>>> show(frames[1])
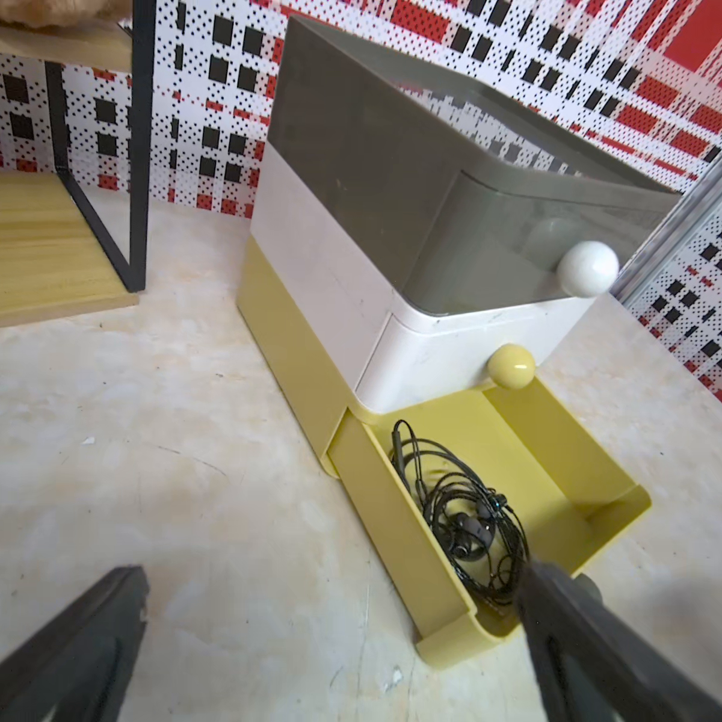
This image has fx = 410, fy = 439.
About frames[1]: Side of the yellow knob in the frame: right.
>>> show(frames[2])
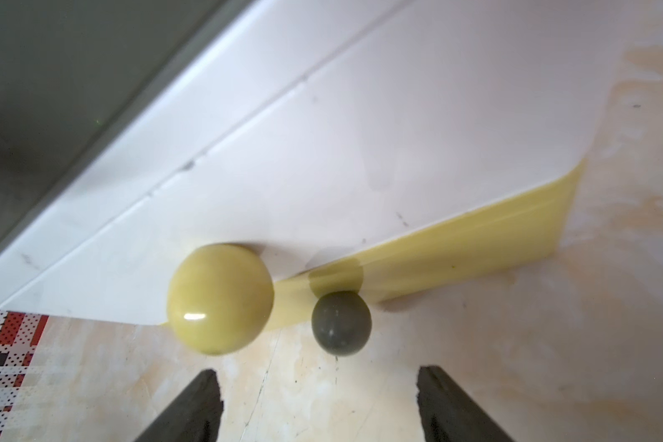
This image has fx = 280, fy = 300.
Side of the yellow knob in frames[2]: left.
